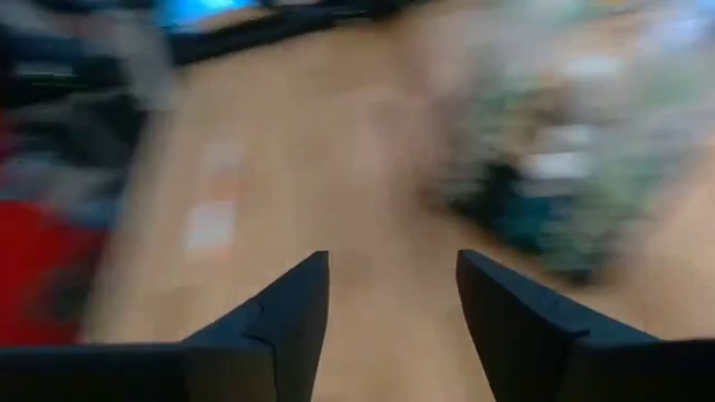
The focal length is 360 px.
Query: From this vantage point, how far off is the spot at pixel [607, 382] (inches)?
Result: Around 2.0 inches
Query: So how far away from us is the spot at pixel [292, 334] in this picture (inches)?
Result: Around 2.6 inches
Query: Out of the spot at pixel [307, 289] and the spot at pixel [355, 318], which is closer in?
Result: The spot at pixel [307, 289]
